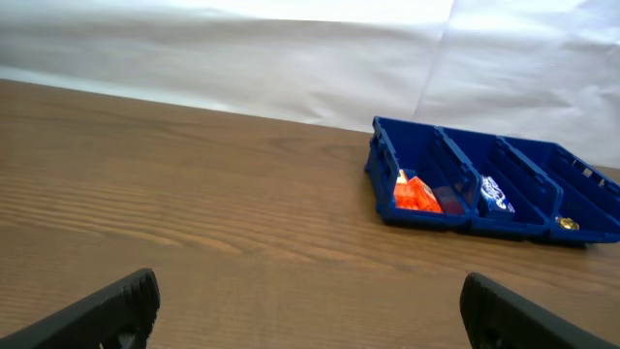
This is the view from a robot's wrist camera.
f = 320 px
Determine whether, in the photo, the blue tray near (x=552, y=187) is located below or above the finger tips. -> The blue tray near (x=552, y=187) appears above the finger tips in the photo.
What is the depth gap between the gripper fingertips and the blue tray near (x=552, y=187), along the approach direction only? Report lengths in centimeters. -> The along-axis distance from the fingertips to the blue tray near (x=552, y=187) works out to 26.6cm.
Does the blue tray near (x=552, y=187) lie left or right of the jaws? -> To bring the tool in line with the blue tray near (x=552, y=187), nudge it right.
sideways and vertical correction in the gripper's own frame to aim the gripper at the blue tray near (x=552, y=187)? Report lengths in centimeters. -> To center the blue tray near (x=552, y=187) on the tool axis, the gripper moves 27.4cm to the right and 10.1cm down.
